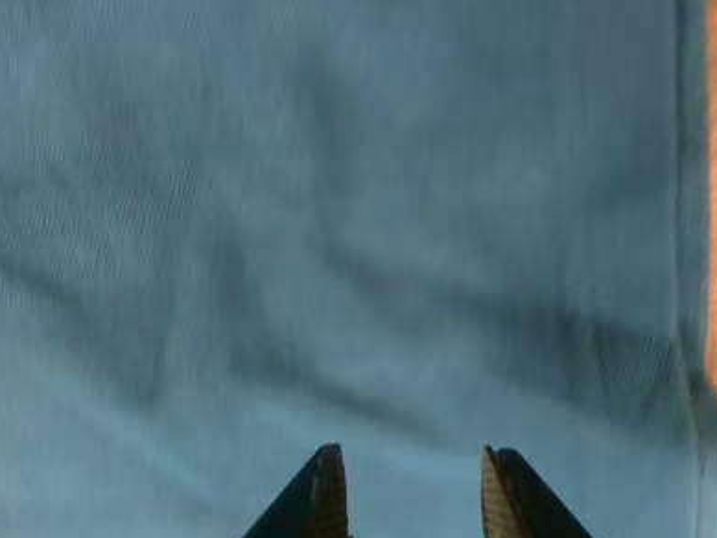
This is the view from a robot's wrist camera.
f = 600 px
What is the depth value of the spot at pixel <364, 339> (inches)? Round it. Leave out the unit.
6
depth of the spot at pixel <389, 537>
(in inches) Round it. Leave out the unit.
6
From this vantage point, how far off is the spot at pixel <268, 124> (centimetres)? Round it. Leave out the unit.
13
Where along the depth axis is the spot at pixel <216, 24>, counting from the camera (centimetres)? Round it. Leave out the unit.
13
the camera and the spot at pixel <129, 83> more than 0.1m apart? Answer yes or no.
yes
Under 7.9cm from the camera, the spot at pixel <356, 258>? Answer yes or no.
no
